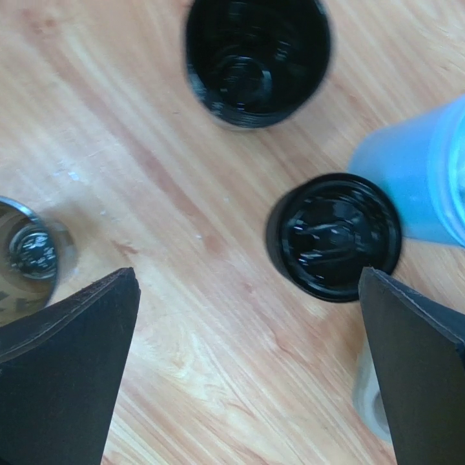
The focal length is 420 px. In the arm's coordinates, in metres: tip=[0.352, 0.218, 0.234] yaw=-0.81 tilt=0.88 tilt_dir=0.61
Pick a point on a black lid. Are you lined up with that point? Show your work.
Black lid: at (334, 227)
Spot straight below the gripper: (208, 247)
Offset right in the image ~ 0.085 m
Offset up in the image ~ 0.017 m
Image right, in the arm's axes = (cos(yaw), sin(yaw)) = (cos(-0.81), sin(-0.81)) = (0.689, -0.724)
Image up, in the arm's axes = (-sin(yaw), cos(yaw)) = (0.724, 0.689)
Move = offset right * image right + offset up * image up = 0.085 * (0.689, -0.724) + 0.017 * (0.724, 0.689) = (0.071, -0.050) m
New position = tip + move = (0.352, 0.218) + (0.071, -0.050) = (0.423, 0.168) m
Distance to move = sqrt(0.071**2 + (-0.050)**2) = 0.087 m
Lined up (within 0.02 m)? 0.087 >= 0.02, so no
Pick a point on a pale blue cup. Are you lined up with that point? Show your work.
Pale blue cup: at (405, 157)
Spot straight below the gripper: (208, 247)
Offset right in the image ~ 0.126 m
Offset up in the image ~ 0.063 m
Image right, in the arm's axes = (cos(yaw), sin(yaw)) = (cos(-0.81), sin(-0.81)) = (0.689, -0.724)
Image up, in the arm's axes = (-sin(yaw), cos(yaw)) = (0.724, 0.689)
Move = offset right * image right + offset up * image up = 0.126 * (0.689, -0.724) + 0.063 * (0.724, 0.689) = (0.132, -0.048) m
New position = tip + move = (0.352, 0.218) + (0.132, -0.048) = (0.484, 0.170) m
Distance to move = sqrt(0.132**2 + (-0.048)**2) = 0.140 m
Lined up (within 0.02 m)? 0.140 >= 0.02, so no
